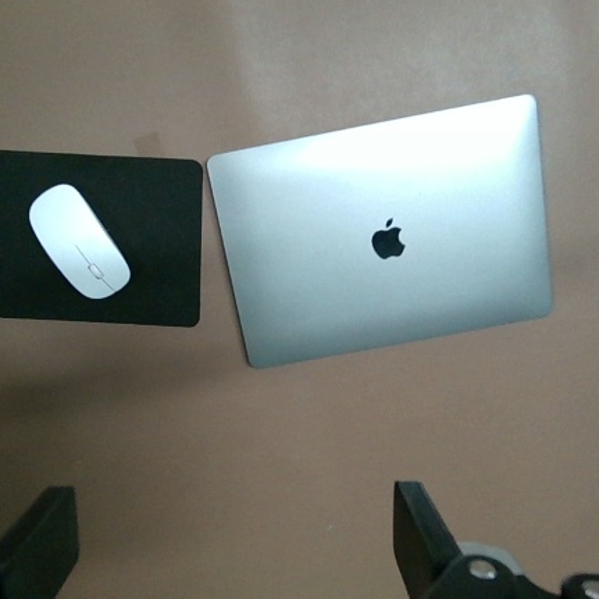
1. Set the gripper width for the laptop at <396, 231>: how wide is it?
The real-world width of the laptop at <396, 231> is close to 210 millimetres.
